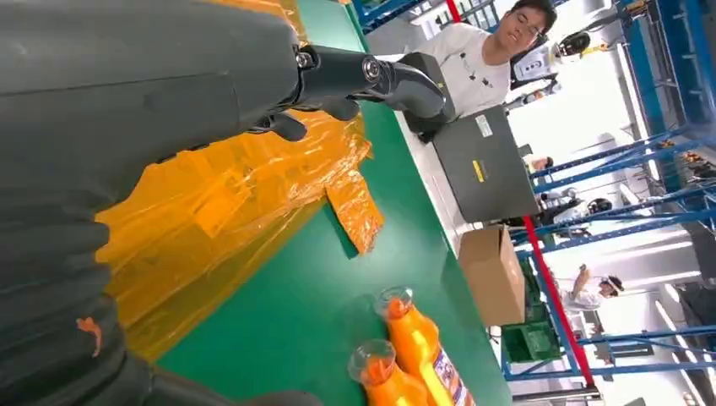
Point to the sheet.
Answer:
(219,212)

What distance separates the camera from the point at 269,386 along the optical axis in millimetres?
329
